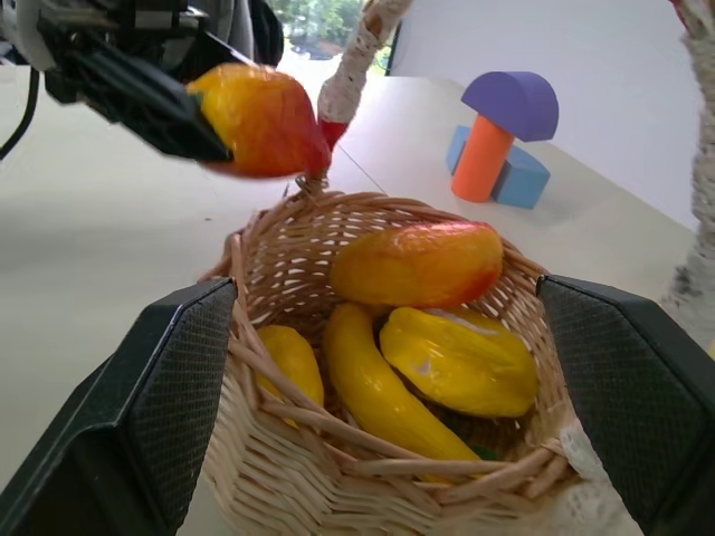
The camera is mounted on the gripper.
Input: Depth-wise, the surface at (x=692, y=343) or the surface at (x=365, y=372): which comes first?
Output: surface at (x=692, y=343)
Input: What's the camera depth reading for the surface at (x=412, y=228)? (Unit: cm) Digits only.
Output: 26
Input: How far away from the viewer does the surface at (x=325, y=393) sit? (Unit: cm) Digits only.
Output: 26
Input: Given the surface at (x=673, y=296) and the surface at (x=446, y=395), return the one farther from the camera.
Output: surface at (x=446, y=395)
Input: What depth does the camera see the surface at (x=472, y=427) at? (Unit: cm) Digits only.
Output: 25
